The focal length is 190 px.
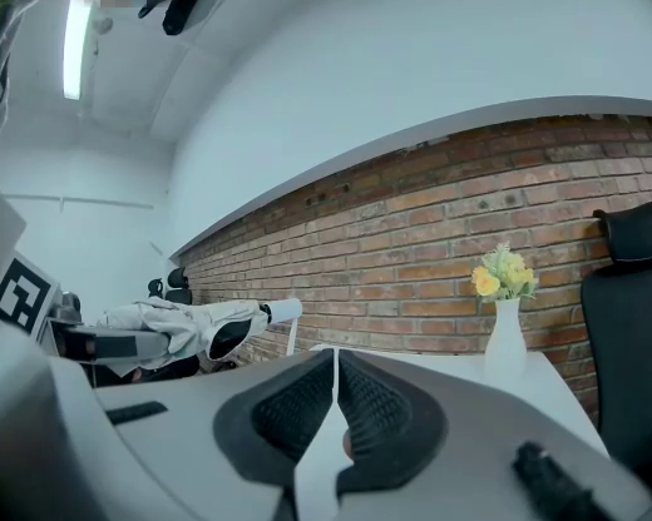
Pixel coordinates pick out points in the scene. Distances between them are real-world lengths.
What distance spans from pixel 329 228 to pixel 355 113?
1.463ft

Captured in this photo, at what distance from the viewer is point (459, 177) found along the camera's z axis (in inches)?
19.23

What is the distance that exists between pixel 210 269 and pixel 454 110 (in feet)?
6.193

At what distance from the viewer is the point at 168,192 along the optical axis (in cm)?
233.6

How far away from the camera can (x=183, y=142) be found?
6.621 feet

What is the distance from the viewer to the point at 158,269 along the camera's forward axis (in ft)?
7.015

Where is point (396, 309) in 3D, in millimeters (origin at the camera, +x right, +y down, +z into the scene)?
(243, 171, 618)

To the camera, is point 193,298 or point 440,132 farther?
point 193,298

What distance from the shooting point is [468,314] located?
48.1 cm

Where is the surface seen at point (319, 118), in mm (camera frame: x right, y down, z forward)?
(-31, -551, 634)

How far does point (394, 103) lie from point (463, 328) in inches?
28.81

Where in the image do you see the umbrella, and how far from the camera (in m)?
[188,327], 0.172 m

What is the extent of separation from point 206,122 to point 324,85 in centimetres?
162.1

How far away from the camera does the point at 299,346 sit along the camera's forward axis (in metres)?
0.899

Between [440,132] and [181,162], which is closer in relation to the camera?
[440,132]

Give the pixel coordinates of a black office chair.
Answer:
(640,314)

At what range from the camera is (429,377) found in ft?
0.236

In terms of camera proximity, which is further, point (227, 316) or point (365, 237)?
point (365, 237)

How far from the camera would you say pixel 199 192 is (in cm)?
138.1
